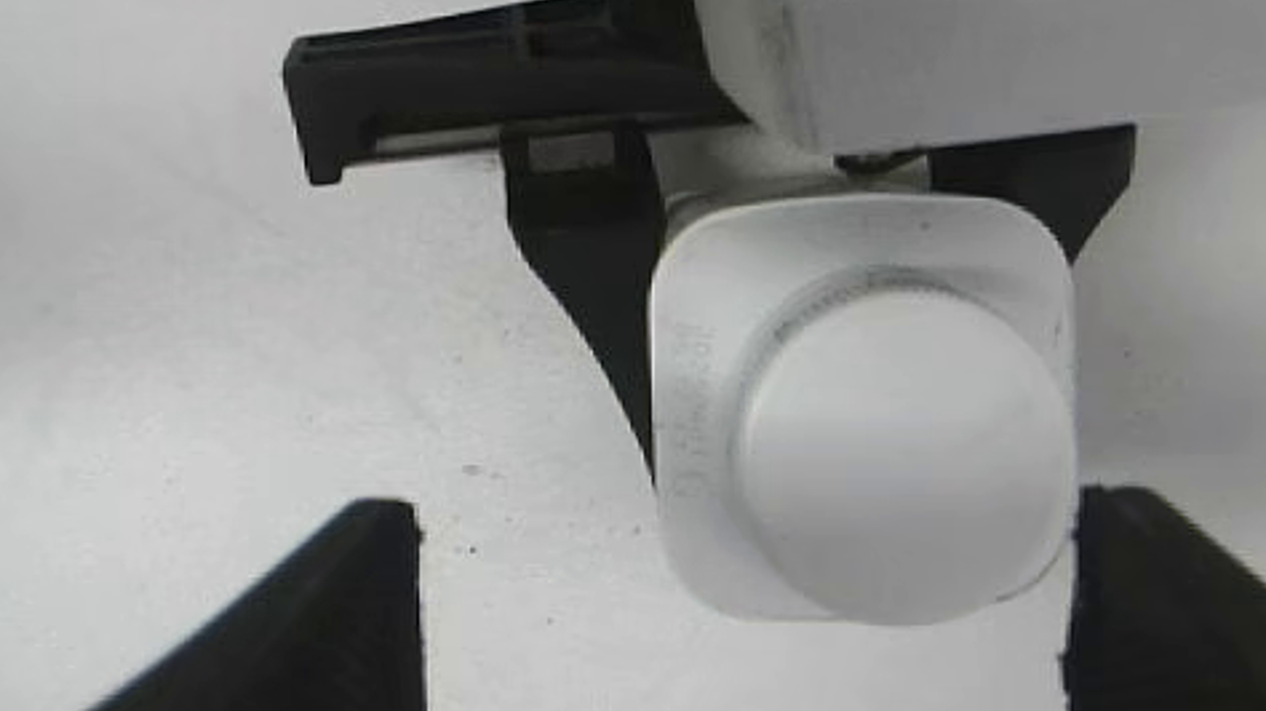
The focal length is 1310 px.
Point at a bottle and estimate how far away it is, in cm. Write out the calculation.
Pixel: (698, 396)
Edges: (653, 406), (1075, 406)
Apparent size = 1075 - 653 = 422 px
True size ≈ 5.6 cm
Distance from the camera = focal length · true size / apparent size = 1310 · 5.6 / 422 = 17.4 cm
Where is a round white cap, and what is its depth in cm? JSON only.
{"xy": [901, 450], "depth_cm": 15.4}
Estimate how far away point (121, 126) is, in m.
0.27
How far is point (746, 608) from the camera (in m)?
0.18
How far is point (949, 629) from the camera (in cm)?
27.9
